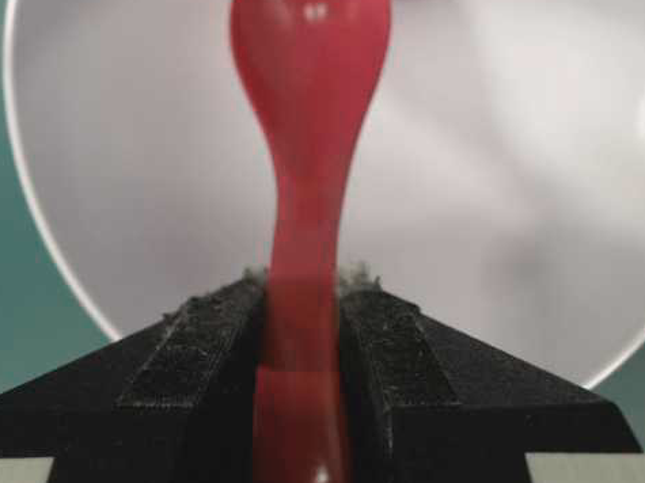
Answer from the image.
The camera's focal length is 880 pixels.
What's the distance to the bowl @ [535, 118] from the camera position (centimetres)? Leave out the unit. 22.6
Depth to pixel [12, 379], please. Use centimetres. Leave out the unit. 31.2
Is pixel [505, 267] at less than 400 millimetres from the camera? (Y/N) Y
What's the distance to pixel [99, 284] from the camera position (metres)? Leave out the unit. 0.214
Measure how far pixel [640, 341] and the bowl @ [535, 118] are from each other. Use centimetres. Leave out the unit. 7.2
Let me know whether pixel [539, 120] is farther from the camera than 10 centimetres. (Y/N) Y
